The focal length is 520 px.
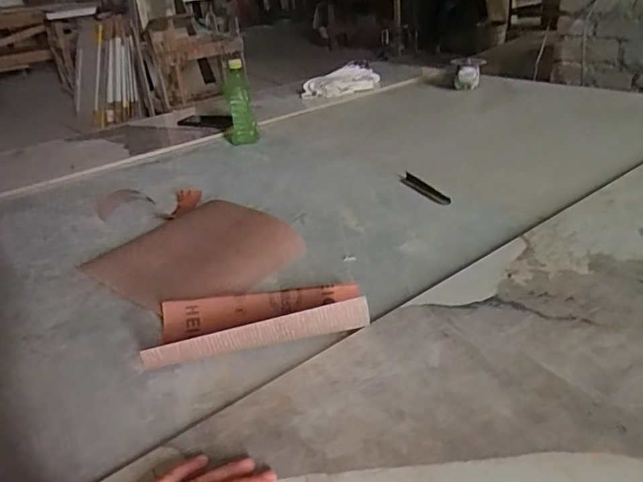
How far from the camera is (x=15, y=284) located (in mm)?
752

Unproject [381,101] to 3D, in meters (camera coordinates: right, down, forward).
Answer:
(0.171, -0.397, 1.488)

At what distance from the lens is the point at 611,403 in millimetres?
449

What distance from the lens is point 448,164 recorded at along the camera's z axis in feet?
3.267

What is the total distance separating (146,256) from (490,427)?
0.524 m

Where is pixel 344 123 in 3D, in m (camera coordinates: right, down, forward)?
(0.059, -0.298, 1.328)

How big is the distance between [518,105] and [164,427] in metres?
1.165

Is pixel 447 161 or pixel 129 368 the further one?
pixel 447 161

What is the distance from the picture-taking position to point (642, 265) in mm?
624

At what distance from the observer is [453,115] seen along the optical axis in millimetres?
1244

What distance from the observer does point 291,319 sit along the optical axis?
53.3 centimetres

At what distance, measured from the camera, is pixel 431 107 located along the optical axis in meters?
1.314

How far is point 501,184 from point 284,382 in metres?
0.565

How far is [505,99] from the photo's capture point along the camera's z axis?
136.4 cm

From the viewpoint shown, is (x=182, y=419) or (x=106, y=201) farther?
(x=106, y=201)

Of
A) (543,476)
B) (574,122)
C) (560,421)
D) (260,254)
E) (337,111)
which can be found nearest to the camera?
(543,476)

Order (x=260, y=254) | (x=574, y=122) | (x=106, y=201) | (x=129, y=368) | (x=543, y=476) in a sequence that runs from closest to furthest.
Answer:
(x=543, y=476), (x=129, y=368), (x=260, y=254), (x=106, y=201), (x=574, y=122)

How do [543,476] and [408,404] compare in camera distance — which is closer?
[543,476]

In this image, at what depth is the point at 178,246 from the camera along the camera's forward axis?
75.1 cm

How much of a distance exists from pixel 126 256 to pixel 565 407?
0.608 meters

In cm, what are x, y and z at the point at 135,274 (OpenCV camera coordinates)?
(-25.8, 4.7, 72.2)

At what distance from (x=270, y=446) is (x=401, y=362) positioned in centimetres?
15.4

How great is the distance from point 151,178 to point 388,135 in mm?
525
